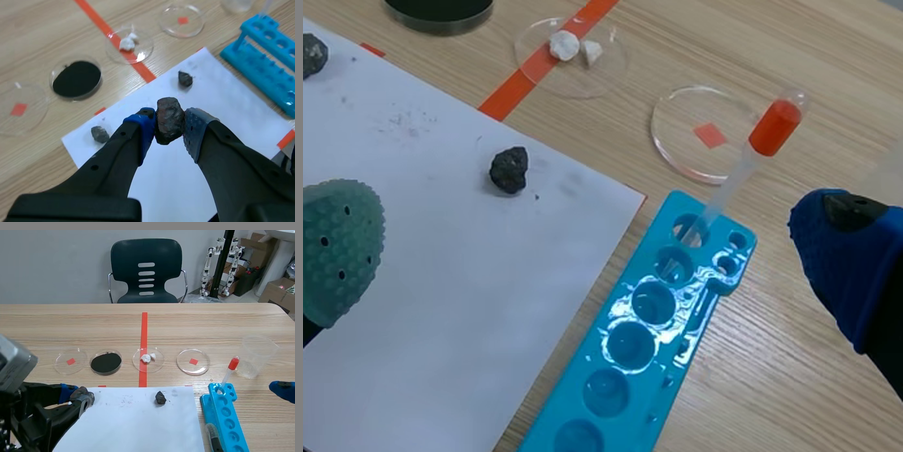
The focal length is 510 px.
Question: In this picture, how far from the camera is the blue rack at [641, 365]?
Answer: 21.2 cm

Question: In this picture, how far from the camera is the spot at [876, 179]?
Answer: 32.8 cm

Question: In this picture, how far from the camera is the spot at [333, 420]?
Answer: 24.9 cm

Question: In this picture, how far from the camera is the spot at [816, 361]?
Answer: 29.7 cm

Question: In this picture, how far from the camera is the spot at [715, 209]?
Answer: 23.1 cm

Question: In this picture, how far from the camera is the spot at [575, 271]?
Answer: 30.3 cm

